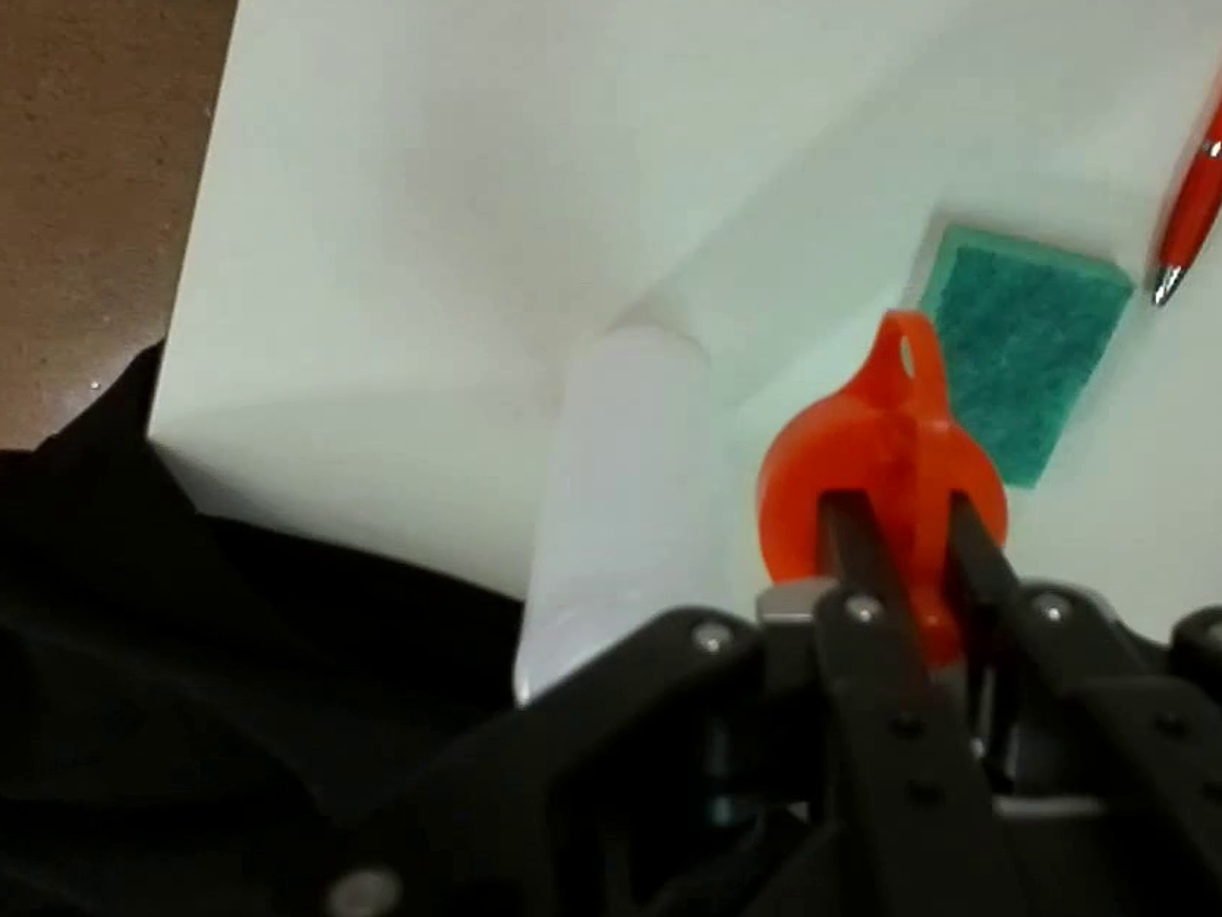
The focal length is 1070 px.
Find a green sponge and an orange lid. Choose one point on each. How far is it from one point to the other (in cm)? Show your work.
Green sponge: pixel (1021, 299), depth: about 34.8 cm
Orange lid: pixel (879, 443), depth: about 16.7 cm
Difference across the image: about 9.0 cm
Depth difference = 34.8 - 16.7 = 18.1 cm
Straight-line distance = sqrt(difference across the image^2 + depth difference^2) = sqrt(9.0^2 + 18.1^2) = 20.2 cm
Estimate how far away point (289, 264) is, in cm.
34.8
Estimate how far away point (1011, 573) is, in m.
0.14
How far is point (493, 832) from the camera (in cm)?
9.1
